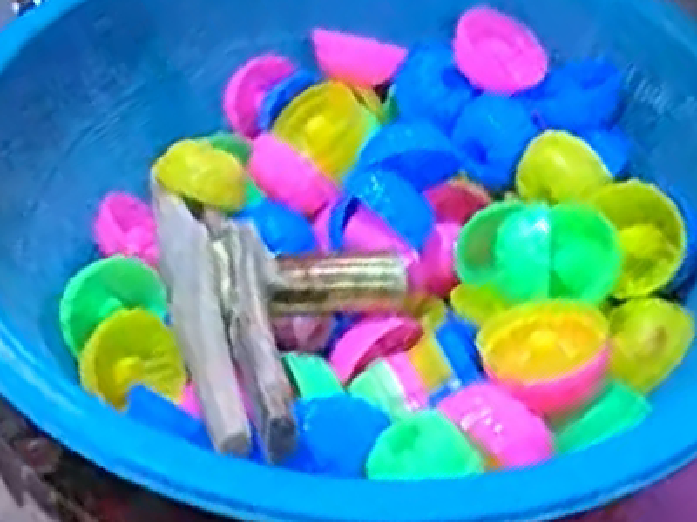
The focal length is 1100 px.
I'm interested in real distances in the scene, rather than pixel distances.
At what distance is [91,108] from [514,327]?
285 millimetres

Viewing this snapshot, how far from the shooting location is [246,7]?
698 millimetres

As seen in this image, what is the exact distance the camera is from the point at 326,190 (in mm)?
661

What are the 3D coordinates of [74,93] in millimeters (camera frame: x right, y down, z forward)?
(-164, -100, 643)

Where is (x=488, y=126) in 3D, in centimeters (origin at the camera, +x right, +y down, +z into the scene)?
(8.3, -8.0, 65.8)

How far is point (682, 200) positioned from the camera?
61.7cm

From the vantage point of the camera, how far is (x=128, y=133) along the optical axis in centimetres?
67.7

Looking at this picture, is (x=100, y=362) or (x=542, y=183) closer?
(x=100, y=362)

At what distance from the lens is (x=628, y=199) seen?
23.48 inches

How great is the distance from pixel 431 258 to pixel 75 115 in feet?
0.746

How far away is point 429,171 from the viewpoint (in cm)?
63.0

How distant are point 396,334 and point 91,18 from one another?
258 mm

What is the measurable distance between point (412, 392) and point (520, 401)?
71 millimetres

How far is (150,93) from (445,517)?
368 mm

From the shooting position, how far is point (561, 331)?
0.555m

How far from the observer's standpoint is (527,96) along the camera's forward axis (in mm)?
667

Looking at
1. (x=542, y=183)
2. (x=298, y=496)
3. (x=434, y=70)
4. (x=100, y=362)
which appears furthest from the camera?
(x=434, y=70)

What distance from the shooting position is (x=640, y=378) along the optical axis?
0.556m

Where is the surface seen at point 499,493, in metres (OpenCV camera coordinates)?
(0.057, 0.089, 0.428)

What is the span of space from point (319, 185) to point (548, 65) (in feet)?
0.518

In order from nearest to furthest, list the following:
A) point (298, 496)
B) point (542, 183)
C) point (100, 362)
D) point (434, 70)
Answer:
point (298, 496)
point (100, 362)
point (542, 183)
point (434, 70)

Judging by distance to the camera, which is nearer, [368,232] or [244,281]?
[244,281]

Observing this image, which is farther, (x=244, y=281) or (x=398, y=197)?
(x=398, y=197)
